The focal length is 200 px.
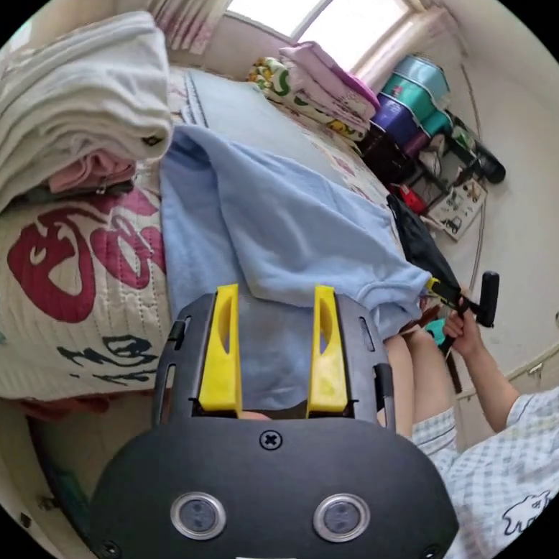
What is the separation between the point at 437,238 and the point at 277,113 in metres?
2.355

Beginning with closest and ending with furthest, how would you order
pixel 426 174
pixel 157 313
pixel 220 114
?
pixel 157 313, pixel 220 114, pixel 426 174

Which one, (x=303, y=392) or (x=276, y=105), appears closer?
(x=303, y=392)

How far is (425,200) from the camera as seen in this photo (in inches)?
85.59

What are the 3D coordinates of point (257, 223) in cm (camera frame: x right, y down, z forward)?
(-2.9, -7.4, 26.0)

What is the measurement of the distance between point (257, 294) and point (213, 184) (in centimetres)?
19.3

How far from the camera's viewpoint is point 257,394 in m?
0.204

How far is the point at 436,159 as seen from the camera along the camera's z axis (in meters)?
1.679

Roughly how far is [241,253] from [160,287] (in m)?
0.100

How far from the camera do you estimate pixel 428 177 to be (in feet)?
6.908

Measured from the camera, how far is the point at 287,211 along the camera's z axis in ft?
0.863

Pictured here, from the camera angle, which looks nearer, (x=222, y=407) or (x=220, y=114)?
(x=222, y=407)

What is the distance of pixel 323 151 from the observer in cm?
90.1

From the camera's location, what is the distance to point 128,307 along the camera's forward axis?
160 millimetres

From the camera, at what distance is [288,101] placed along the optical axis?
1.190 m

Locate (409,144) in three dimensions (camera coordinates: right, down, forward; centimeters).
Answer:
(158.6, -163.6, 181.9)

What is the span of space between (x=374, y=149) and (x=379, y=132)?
0.676 feet

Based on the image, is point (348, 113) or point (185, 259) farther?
point (348, 113)

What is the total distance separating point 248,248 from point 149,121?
0.180 m

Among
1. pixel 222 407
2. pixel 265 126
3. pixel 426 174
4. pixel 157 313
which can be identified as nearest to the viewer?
pixel 222 407

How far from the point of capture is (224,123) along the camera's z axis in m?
0.453

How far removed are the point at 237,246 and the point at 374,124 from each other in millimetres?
2424

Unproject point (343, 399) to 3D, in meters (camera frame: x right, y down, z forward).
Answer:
(0.023, 0.042, 0.062)
